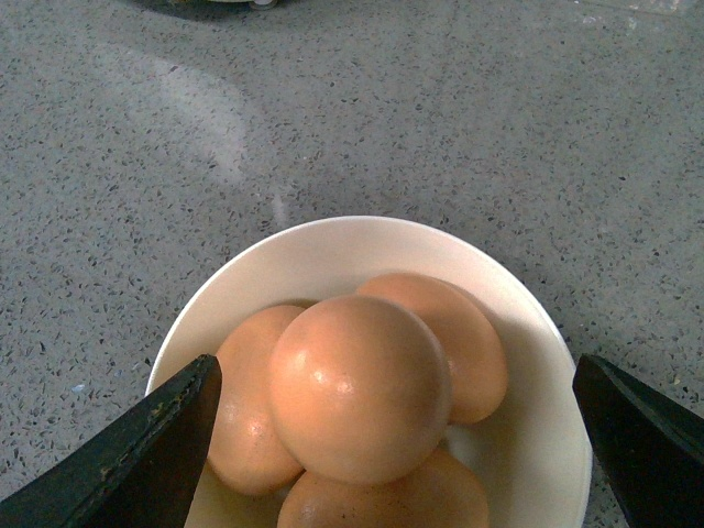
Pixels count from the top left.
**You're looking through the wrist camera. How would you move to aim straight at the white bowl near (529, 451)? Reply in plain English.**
The gripper is lined up with the white bowl near (529, 451) once it moves 0.043 metres to the right and 0.039 metres down.

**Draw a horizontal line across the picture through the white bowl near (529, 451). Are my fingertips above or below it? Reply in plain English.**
The fingertips appear above the white bowl near (529, 451) in the picture.

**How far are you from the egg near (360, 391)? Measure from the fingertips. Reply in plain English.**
The gap from the gripper tips to the egg near (360, 391) is around 0.013 metres.

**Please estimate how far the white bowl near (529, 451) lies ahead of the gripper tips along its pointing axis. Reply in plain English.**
The forward offset of the white bowl near (529, 451) from the gripper's fingertips along the gripper's pointing direction is 0.007 metres.

